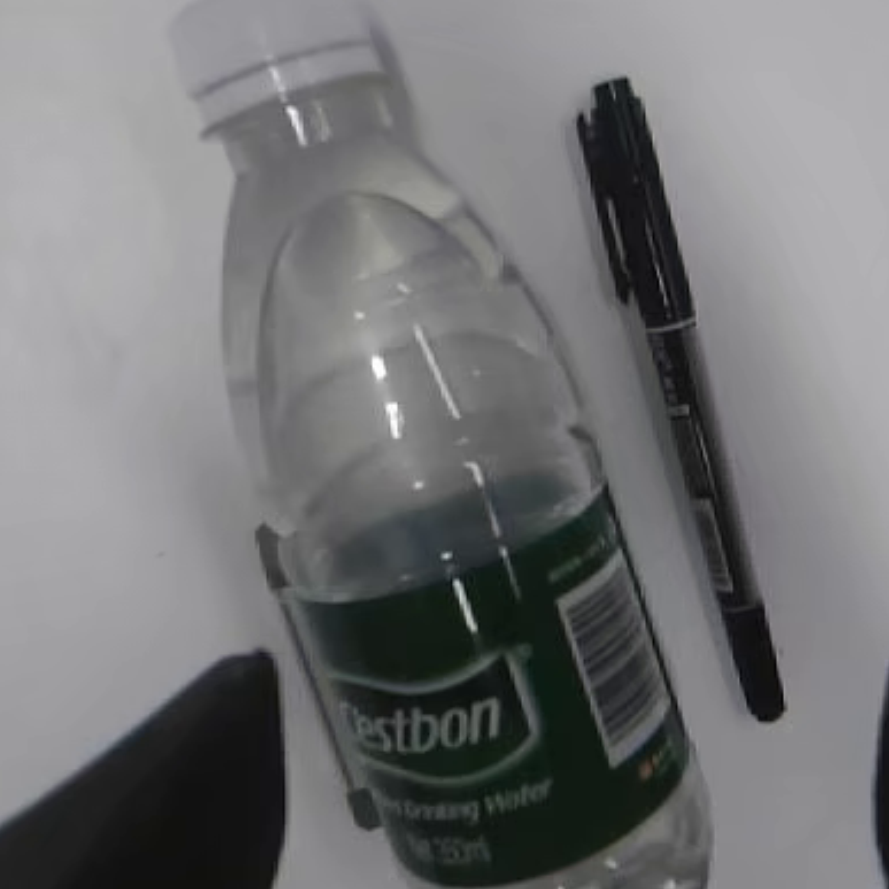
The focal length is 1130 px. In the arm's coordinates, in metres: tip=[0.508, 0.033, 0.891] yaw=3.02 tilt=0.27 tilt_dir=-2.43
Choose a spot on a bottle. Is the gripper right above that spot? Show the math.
Bottle: at (423, 458)
Spot straight below the gripper: (503, 595)
Gap right in the picture ≈ -0.013 m
Gap up in the picture ≈ 0.022 m
Picture right, in the arm's axes = (cos(yaw), sin(yaw)) = (cos(3.02), sin(3.02)) = (-0.993, 0.121)
Picture up, in the arm's axes = (-sin(yaw), cos(yaw)) = (-0.121, -0.993)
Move = gap right × picture right + gap up × picture up = -0.013 × (-0.993, 0.121) + 0.022 × (-0.121, -0.993) = (0.010, -0.023) m
Goal = tip + move = (0.508, 0.033) + (0.010, -0.023) = (0.518, 0.010) m
Distance to move = √(0.010² + (-0.023)²) = 0.025 m
Lined up (within 0.02 m)? 0.025 ≥ 0.02, so no
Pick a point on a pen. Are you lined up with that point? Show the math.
Pen: at (637, 233)
Spot straight below the gripper: (503, 595)
Gap right in the picture ≈ 0.032 m
Gap up in the picture ≈ 0.057 m
Picture right, in the arm's axes = (cos(yaw), sin(yaw)) = (cos(3.02), sin(3.02)) = (-0.993, 0.121)
Picture up, in the arm's axes = (-sin(yaw), cos(yaw)) = (-0.121, -0.993)
Move = gap right × picture right + gap up × picture up = 0.032 × (-0.993, 0.121) + 0.057 × (-0.121, -0.993) = (-0.039, -0.053) m
Goal = tip + move = (0.508, 0.033) + (-0.039, -0.053) = (0.469, -0.020) m
Distance to move = √((-0.039)² + (-0.053)²) = 0.066 m
Lined up (within 0.02 m)? 0.066 ≥ 0.02, so no
